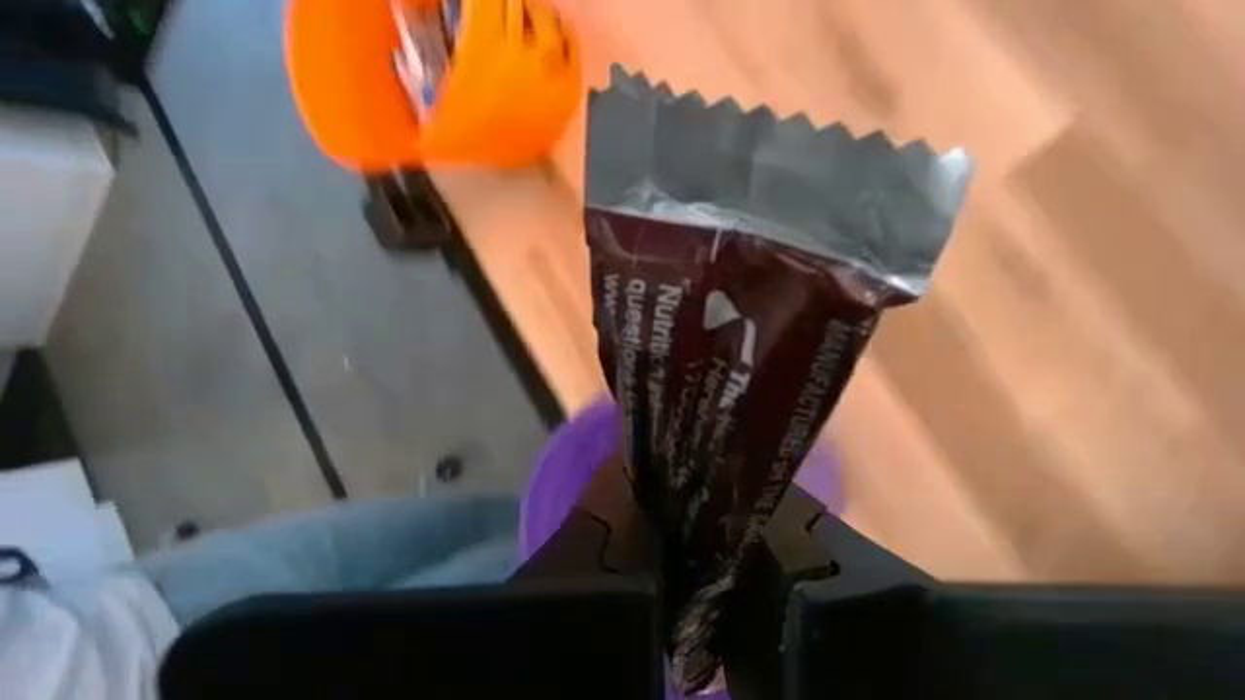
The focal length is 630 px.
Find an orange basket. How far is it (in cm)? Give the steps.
Location: (512, 84)
Edge pixels: (292, 86), (580, 86)
Size in the image = 580 - 292 = 288 px
True size: about 16.8 cm
Distance = focal length * true size / size in the image = 630 * 16.8 / 288 = 36.8 cm
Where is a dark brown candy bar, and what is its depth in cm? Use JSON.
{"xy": [767, 222], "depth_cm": 6.0}
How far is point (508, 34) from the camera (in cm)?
32.6
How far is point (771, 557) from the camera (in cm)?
6.4
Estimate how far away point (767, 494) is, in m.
0.068
